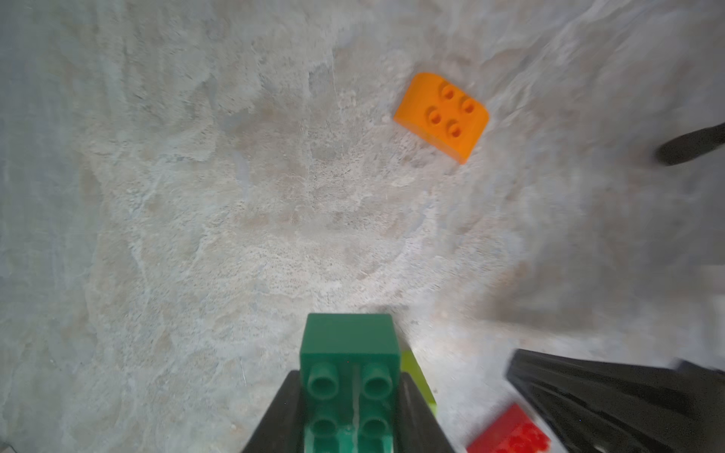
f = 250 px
Question: How far does the camera sit from the green toy block at (346, 406)?
Answer: It's 0.073 meters away.

Question: depth from camera for the orange brick at (446, 117)
Answer: The camera is 0.166 meters from the orange brick at (446, 117).

Question: How big is the orange brick at (446, 117) along its longest side?
Answer: Maybe 0.058 meters.

